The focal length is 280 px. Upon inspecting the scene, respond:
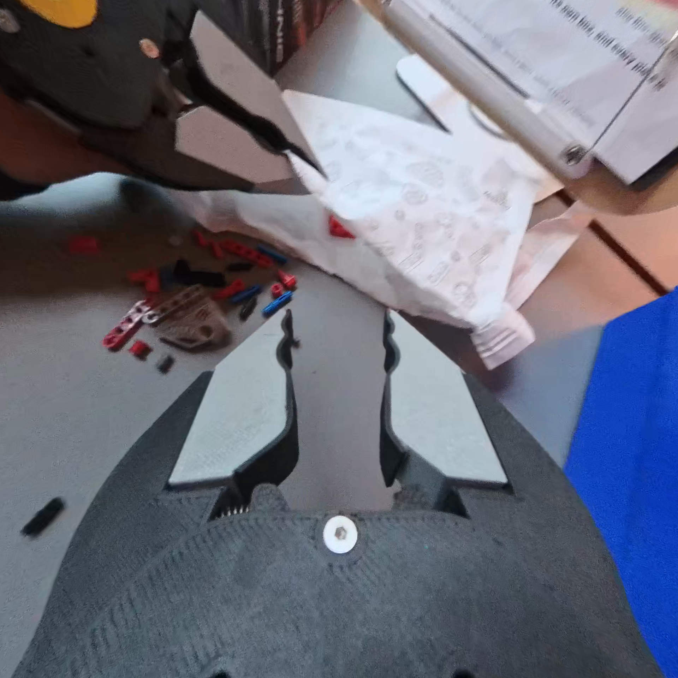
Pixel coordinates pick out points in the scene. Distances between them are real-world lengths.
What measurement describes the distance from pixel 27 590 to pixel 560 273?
41.4 cm

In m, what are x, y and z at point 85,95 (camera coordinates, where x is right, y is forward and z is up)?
(-0.095, 0.106, 0.091)

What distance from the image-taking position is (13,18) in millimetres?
93

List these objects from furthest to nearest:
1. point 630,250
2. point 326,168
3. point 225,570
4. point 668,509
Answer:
1. point 630,250
2. point 326,168
3. point 668,509
4. point 225,570

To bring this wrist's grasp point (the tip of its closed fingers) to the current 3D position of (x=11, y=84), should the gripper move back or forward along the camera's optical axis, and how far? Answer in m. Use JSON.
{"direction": "back", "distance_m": 0.053}

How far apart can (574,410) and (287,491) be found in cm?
22.2

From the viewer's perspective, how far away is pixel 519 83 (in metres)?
0.208

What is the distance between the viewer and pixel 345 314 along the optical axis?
20.9 cm

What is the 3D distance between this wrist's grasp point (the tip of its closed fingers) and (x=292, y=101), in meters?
0.205

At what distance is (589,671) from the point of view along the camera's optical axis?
1.45 inches

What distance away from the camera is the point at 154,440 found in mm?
70

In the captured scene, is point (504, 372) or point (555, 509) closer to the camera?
point (555, 509)

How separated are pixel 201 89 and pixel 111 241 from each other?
116 mm

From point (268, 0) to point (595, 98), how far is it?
0.255 metres

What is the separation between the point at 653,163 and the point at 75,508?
40.1cm

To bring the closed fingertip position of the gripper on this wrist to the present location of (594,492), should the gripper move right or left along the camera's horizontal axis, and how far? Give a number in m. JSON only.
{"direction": "right", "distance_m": 0.153}

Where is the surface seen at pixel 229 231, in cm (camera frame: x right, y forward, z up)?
(-8.2, 21.3, 8.1)

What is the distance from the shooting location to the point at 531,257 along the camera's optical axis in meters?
0.261

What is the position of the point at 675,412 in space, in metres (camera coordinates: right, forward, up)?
(0.185, 0.156, -0.040)

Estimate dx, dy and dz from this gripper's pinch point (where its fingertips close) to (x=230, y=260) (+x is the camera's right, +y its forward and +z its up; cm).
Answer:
(-7.8, 5.3, 4.3)

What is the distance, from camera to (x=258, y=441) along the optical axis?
0.070 meters

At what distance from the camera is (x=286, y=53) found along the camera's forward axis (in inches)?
11.02

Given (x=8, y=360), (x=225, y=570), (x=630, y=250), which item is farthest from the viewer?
(x=630, y=250)

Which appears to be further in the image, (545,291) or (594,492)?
(545,291)

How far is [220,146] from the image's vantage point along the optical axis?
144mm

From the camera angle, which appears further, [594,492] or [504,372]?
[504,372]

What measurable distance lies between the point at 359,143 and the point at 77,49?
0.164m
